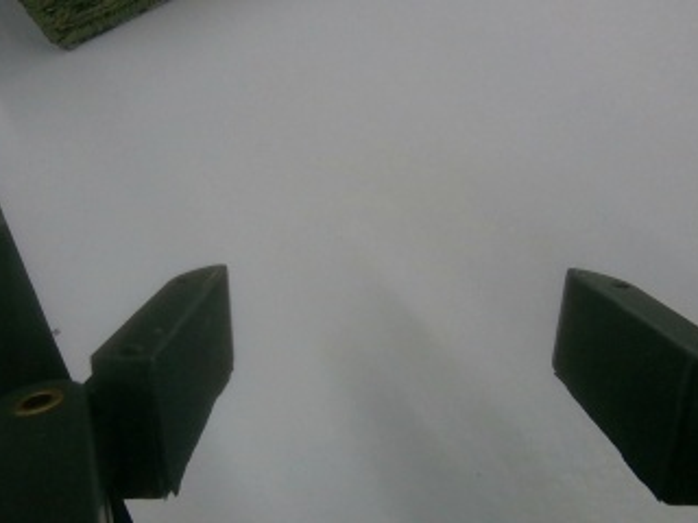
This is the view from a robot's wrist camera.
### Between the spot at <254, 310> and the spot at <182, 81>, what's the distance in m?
~0.160 m

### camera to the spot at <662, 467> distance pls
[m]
I'd say 0.071 m.

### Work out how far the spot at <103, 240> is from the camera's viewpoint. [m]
Roughly 0.227 m.

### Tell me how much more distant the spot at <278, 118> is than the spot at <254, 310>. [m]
The spot at <278, 118> is 0.055 m farther back.

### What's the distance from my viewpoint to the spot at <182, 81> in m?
About 0.279 m from the camera.

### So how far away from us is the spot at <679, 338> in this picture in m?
Approximately 0.070 m.

